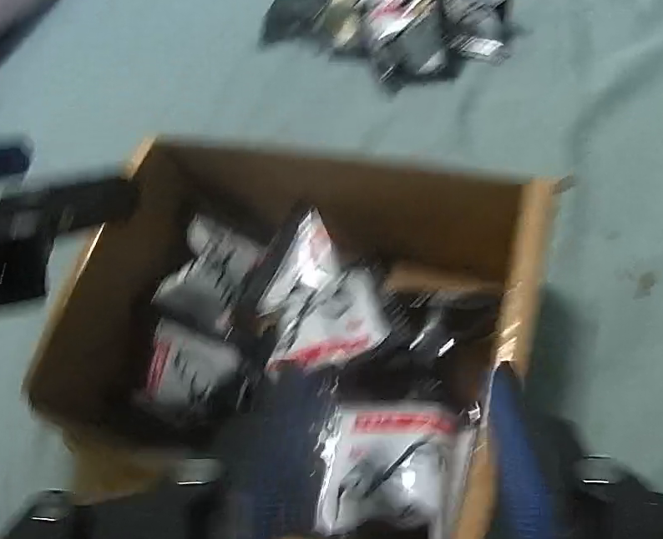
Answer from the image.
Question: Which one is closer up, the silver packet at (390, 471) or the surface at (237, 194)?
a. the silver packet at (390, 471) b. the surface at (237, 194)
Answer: a.

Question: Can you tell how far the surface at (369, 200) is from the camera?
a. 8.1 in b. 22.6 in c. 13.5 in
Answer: a.

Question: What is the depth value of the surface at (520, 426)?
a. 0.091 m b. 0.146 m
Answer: a.

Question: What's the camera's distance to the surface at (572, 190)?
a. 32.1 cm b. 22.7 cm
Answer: b.

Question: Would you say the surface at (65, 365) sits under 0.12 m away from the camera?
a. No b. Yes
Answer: a.

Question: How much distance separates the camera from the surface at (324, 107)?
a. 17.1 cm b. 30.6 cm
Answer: b.

